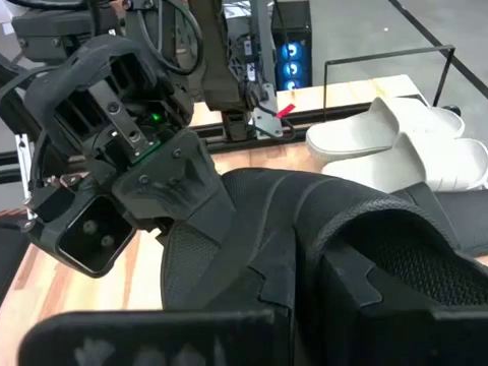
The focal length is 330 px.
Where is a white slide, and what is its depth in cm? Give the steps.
Position in the image: (361, 135)
Edge pixels: (306, 139), (450, 111)
Size in the image = √((450 - 306)² + (139 - 111)²) = 147 px
Physical size ≈ 25.1 cm
Distance from the camera = focal length · physical size / size in the image = 330 · 25.1 / 147 = 56.3 cm
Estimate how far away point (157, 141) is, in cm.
19.1
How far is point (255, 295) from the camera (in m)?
0.063
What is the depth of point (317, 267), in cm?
8.3
